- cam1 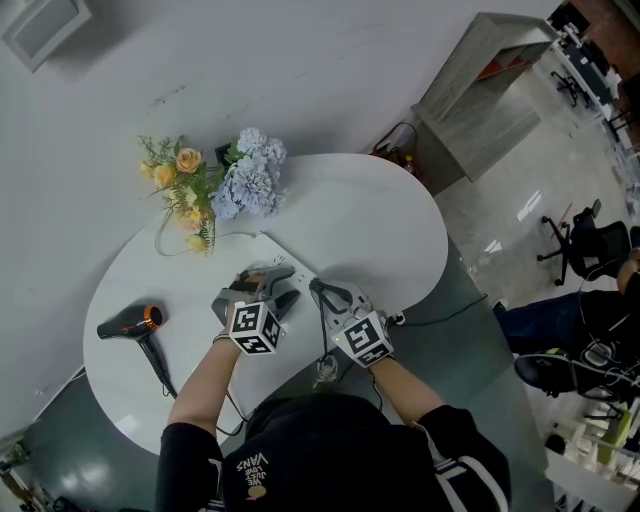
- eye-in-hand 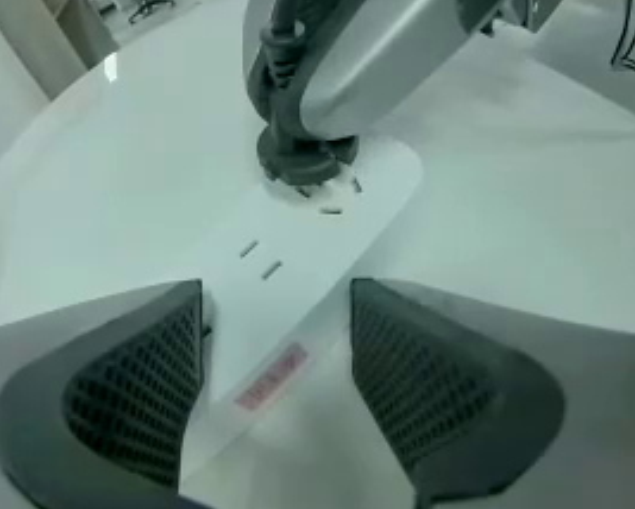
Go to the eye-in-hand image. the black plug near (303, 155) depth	113 millimeters
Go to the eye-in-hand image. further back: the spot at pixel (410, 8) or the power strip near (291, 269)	the power strip near (291, 269)
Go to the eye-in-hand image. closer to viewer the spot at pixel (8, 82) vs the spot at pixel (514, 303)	the spot at pixel (514, 303)
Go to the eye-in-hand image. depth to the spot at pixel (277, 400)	136 millimeters
